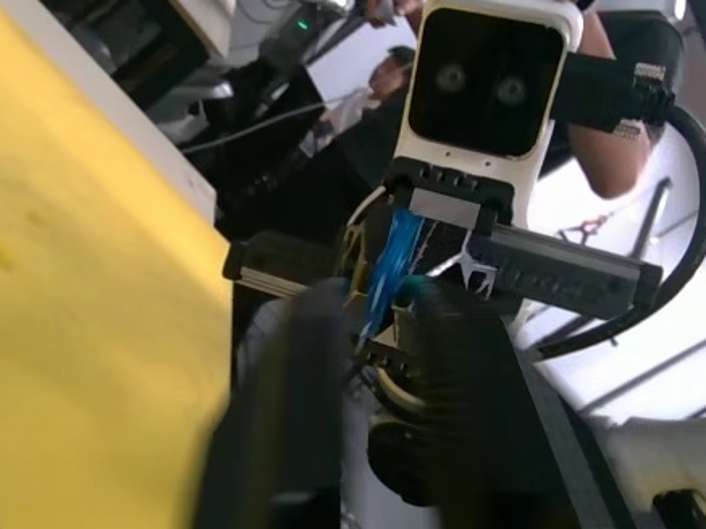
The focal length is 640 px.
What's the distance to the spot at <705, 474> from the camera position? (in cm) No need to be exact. 33 cm.
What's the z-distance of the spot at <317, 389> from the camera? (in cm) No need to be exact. 7 cm.
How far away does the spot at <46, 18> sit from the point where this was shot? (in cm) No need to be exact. 59 cm.
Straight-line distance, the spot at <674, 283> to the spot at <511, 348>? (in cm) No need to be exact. 14 cm.
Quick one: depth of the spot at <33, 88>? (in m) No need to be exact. 0.47 m.
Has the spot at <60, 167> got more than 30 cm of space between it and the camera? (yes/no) Yes.
